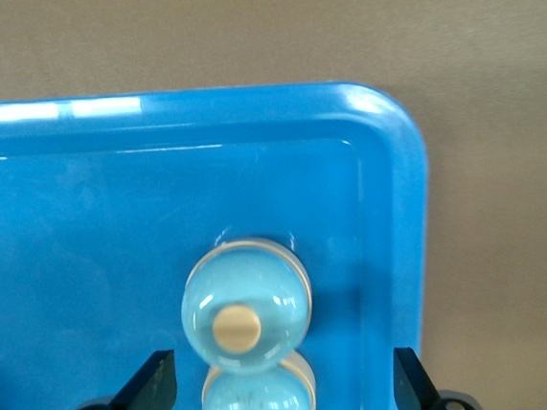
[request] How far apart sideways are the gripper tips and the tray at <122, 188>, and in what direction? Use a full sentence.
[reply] The side-to-side move that centers the gripper on the tray at <122, 188> is 8.2 centimetres left.
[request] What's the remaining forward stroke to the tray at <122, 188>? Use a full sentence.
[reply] The gripper's remaining advance to be level with the tray at <122, 188> is 2.9 centimetres.
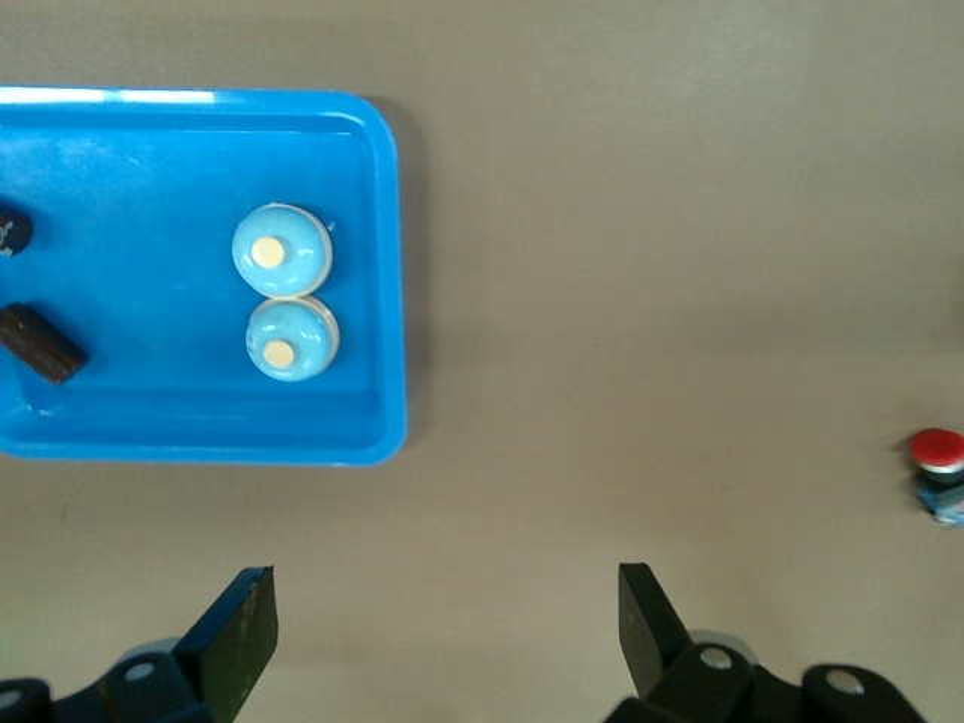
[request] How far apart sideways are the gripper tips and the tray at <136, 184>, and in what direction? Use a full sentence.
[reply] The side-to-side move that centers the gripper on the tray at <136, 184> is 22.8 centimetres left.
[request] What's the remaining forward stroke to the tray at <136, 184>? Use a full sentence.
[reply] The gripper's remaining advance to be level with the tray at <136, 184> is 25.7 centimetres.
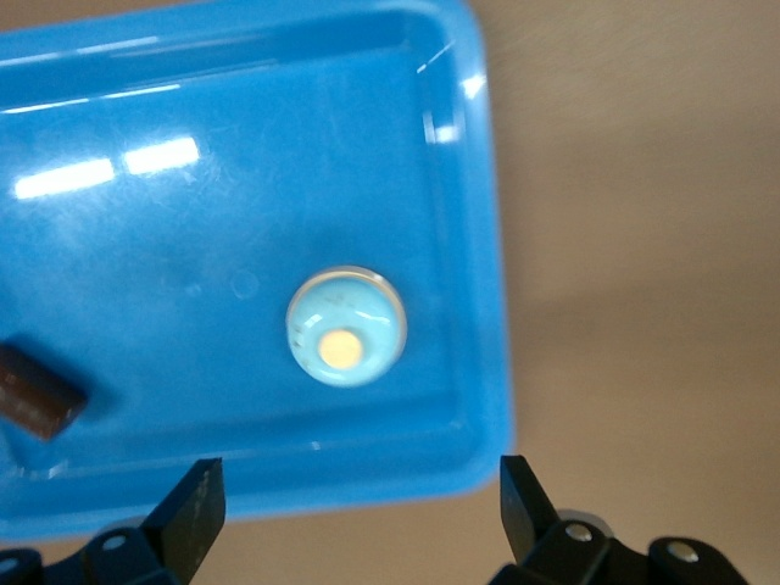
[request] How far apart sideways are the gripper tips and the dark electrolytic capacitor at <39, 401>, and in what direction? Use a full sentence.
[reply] The side-to-side move that centers the gripper on the dark electrolytic capacitor at <39, 401> is 19.0 centimetres left.
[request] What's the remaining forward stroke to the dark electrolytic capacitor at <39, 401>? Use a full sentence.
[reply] The gripper's remaining advance to be level with the dark electrolytic capacitor at <39, 401> is 10.4 centimetres.
